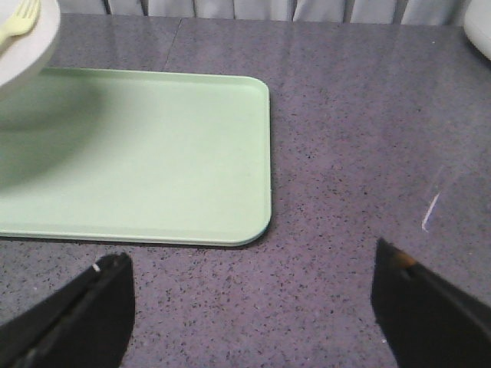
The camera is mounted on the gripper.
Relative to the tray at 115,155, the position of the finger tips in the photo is lower.
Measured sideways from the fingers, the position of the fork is 8.3 in left.
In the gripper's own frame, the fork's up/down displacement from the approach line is 3.1 in up.
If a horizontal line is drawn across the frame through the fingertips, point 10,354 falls below it.
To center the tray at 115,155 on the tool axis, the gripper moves 5.4 in left and 1.8 in down.
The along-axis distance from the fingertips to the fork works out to 11.1 in.
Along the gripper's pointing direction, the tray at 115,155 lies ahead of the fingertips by 10.8 in.
